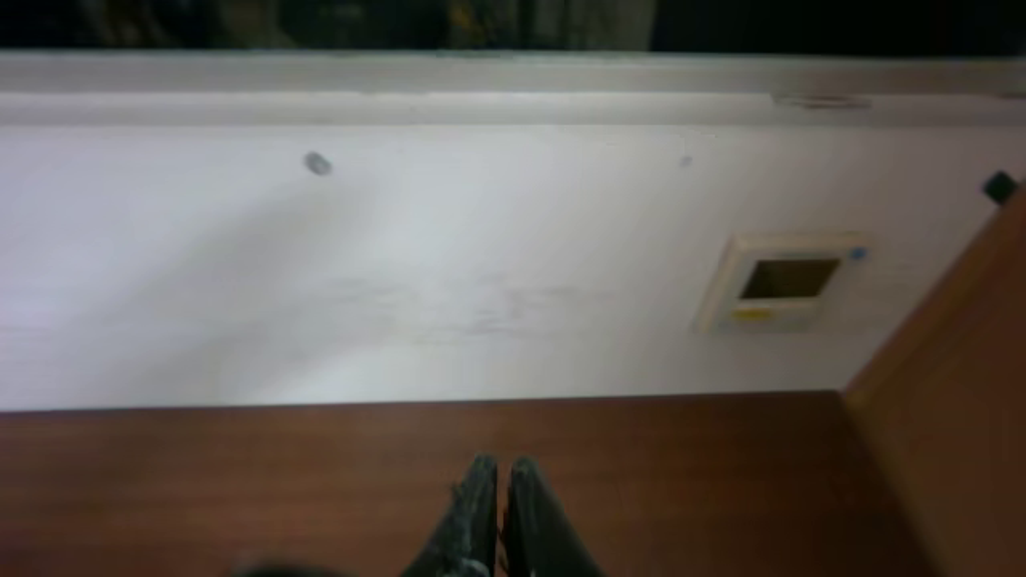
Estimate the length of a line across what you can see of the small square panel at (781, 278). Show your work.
Physical size ≈ 7.7 cm
Opposite edges: (748, 279), (829, 277)
Size in the image = √((829 − 748)² + (279 − 277)²) = 81 px
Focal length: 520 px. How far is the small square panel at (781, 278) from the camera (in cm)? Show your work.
Depth = focal length × physical size / size in the image = 520 × 7.7 / 81 = 49.4 cm
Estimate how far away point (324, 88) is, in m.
0.358
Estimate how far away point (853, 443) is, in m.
0.607
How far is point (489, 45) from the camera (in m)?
0.381
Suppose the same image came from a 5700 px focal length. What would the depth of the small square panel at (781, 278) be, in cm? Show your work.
Depth = focal length × physical size / size in the image = 5700 × 7.7 / 81 = 541.9 cm
